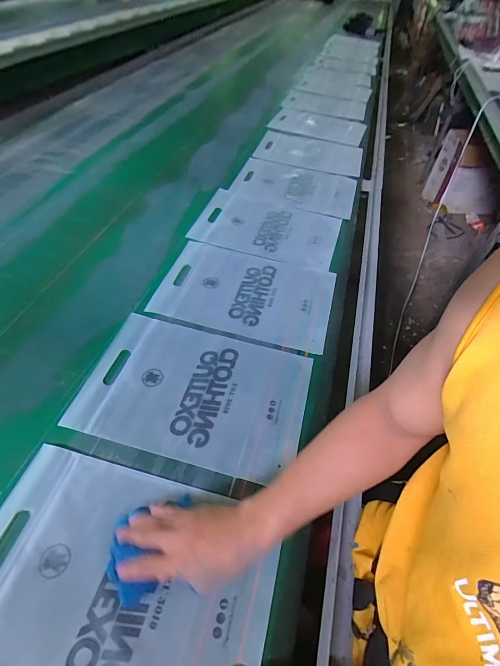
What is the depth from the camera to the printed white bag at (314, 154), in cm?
126.5
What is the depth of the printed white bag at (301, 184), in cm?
109.9
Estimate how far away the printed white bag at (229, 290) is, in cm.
76.9
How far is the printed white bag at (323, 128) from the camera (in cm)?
134.2
